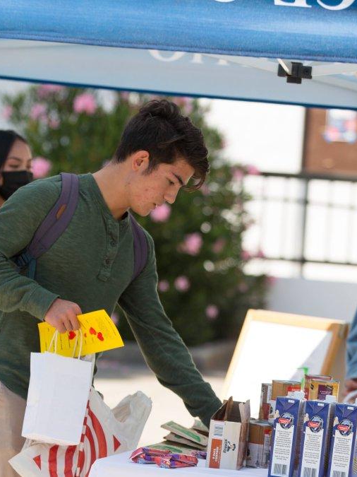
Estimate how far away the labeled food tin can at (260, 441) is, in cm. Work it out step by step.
Opposite edges: (260, 420), (256, 468)
Actual size: about 13.9 cm
Size in the image = sqrt((260 - 256)^2 + (468 - 420)^2) = 48 px
Focal length: about 2080 px
Depth = focal length * actual size / size in the image = 2080 * 13.9 / 48 = 602.3 cm
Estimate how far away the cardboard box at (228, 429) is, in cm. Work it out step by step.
Opposite edges: (232, 397), (223, 469)
Actual size: about 20.4 cm
Size in the image = sqrt((232 - 223)^2 + (469 - 397)^2) = 73 px
Depth = focal length * actual size / size in the image = 2080 * 20.4 / 73 = 581.3 cm
